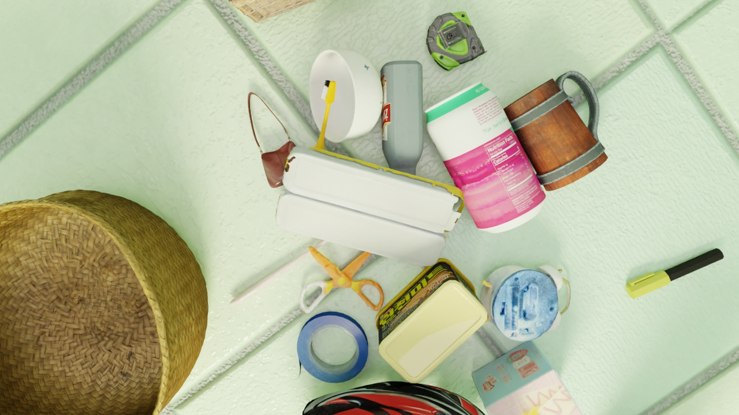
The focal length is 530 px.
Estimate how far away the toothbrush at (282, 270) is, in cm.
68.2
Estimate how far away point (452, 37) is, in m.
0.613
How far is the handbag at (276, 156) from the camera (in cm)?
65.7
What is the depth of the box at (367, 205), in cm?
62.4
